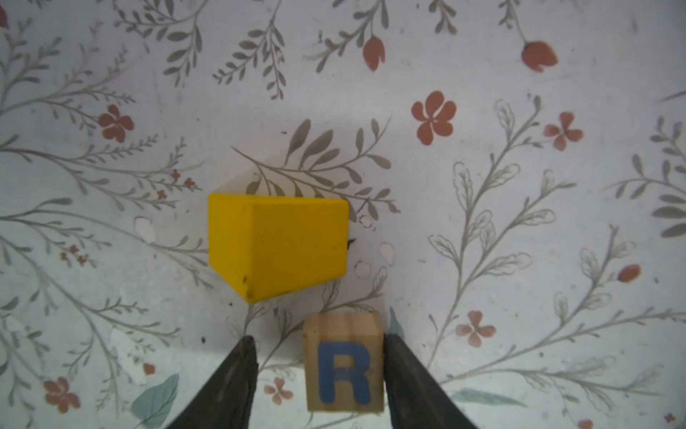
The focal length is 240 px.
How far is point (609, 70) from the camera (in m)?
0.08
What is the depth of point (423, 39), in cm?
8.7
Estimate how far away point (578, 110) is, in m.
0.09
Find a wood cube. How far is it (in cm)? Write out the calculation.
Position in the image: (341, 337)
Opposite edges: (304, 363), (382, 362)
Size in the image = √((382 - 304)² + (363 - 362)²) = 78 px
Actual size ≈ 2.9 cm
Distance from the camera = focal length × actual size / size in the image = 240 × 2.9 / 78 = 8.9 cm
